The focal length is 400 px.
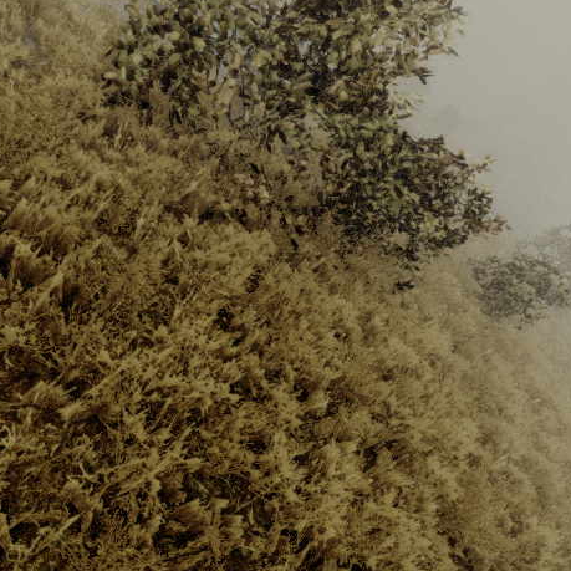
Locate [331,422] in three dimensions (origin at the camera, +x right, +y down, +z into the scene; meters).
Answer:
(0.49, 1.43, 4.15)

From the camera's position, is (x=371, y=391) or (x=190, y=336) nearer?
(x=190, y=336)

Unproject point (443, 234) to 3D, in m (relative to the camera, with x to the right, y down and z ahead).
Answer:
(2.31, -0.75, 5.72)

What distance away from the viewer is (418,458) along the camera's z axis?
14.3ft

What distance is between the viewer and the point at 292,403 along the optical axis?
326 cm

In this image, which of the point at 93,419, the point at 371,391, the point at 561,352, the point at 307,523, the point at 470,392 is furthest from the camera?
the point at 561,352

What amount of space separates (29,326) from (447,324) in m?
6.72

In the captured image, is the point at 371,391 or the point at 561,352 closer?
the point at 371,391

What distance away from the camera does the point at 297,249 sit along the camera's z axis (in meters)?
5.29

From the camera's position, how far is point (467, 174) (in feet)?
18.9

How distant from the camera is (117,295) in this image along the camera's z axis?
10.4ft

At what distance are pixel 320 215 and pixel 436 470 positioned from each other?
356cm

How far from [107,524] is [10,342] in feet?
4.04

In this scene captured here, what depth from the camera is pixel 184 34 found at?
3.79 meters

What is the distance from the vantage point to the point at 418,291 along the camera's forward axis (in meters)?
7.27

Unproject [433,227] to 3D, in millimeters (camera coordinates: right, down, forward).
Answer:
(2179, -858, 5751)

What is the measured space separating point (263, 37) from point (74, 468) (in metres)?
4.05

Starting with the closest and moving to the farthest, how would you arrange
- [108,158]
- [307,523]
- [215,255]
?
1. [307,523]
2. [215,255]
3. [108,158]

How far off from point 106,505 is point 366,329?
400 centimetres

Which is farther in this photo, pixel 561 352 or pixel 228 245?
pixel 561 352

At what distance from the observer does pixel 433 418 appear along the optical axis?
5.13 meters

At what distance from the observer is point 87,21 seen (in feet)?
16.1
